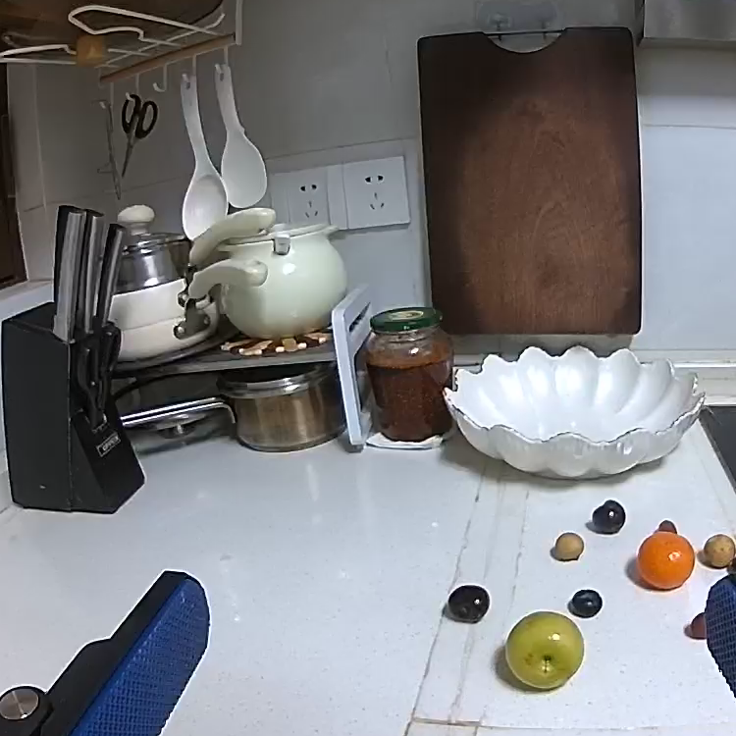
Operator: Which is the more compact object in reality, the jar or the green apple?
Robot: The green apple
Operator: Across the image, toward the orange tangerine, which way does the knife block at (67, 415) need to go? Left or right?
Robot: Right
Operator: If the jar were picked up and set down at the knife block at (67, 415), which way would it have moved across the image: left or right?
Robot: Left
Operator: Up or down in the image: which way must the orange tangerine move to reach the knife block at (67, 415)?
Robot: Up
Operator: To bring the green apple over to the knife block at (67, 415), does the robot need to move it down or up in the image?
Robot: Up
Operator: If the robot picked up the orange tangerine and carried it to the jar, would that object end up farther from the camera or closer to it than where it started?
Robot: Farther
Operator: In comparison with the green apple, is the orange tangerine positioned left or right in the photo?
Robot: Right
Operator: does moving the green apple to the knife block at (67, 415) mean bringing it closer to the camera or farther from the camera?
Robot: Farther
